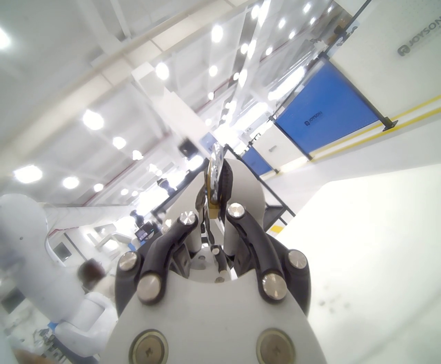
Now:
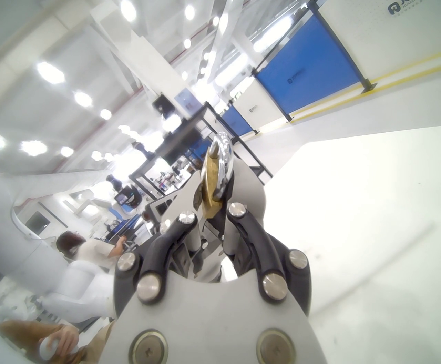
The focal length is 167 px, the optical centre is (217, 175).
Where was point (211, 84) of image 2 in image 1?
[232, 128]
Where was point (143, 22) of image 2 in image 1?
[174, 80]
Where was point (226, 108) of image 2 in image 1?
[247, 149]
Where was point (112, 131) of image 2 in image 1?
[140, 170]
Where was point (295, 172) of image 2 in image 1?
[317, 212]
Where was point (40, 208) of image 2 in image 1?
[65, 240]
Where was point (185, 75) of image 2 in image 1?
[208, 121]
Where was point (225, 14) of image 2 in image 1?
[244, 70]
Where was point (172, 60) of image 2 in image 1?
[198, 110]
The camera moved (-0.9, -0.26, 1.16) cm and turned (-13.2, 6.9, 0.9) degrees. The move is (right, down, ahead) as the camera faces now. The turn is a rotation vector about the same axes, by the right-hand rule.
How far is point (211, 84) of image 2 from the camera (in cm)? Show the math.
In image 1: (232, 128)
Lens distortion: small
Corrected for the turn = (232, 128) rotated by (13.2, -6.9, -0.9) degrees = (211, 83)
Parallax in y = 83 − 84 = -1 px, too small to triangulate
Depth ≈ 494.4 cm
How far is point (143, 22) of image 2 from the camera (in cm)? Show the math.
In image 1: (174, 80)
Lens distortion: too large to triangulate
Depth ≈ 270.5 cm
